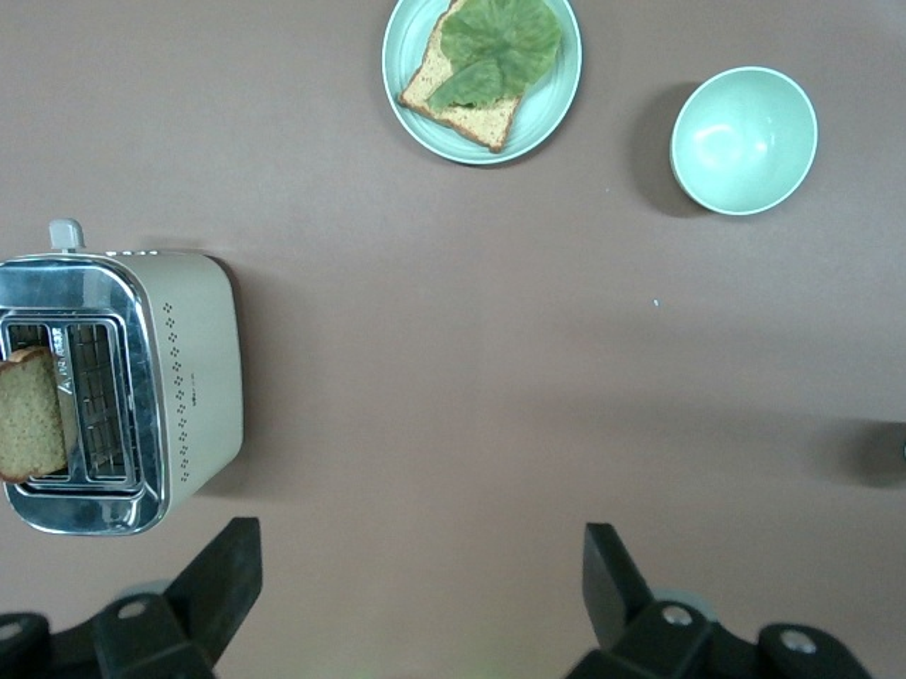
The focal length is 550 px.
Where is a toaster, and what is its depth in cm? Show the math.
Location: (136, 324)
Edges: (117, 251), (126, 533)
Span in pixels = sqrt((126 - 117)^2 + (533 - 251)^2) = 282 px
Actual span ≈ 25.2 cm
Distance = focal length * actual span / span in pixels = 550 * 25.2 / 282 = 49.1 cm
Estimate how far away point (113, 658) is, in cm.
9.3
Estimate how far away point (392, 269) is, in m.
0.608
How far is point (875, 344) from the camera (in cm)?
59.5
